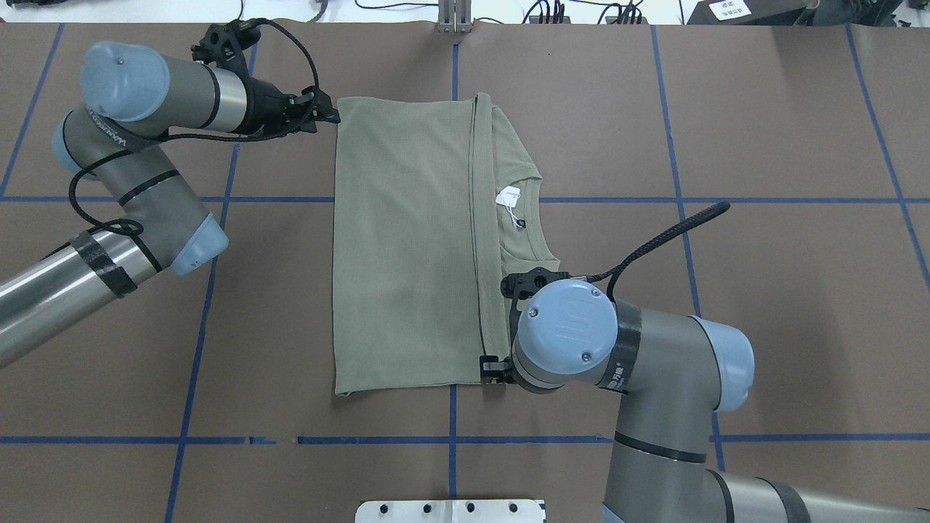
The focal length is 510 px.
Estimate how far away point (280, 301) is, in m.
0.828
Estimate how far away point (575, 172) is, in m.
0.927
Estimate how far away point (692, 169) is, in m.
0.929
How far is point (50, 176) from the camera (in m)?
0.903
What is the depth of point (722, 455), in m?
0.757
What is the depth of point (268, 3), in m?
1.194
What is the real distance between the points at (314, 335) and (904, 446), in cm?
91.6
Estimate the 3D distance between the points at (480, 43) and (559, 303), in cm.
77.6
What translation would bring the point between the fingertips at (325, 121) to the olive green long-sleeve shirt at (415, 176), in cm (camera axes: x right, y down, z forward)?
13.2, 7.0, 10.1
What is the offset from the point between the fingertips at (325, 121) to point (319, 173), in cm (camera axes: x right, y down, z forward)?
-4.4, 6.3, 11.6
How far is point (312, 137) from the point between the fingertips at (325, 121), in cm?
15.4
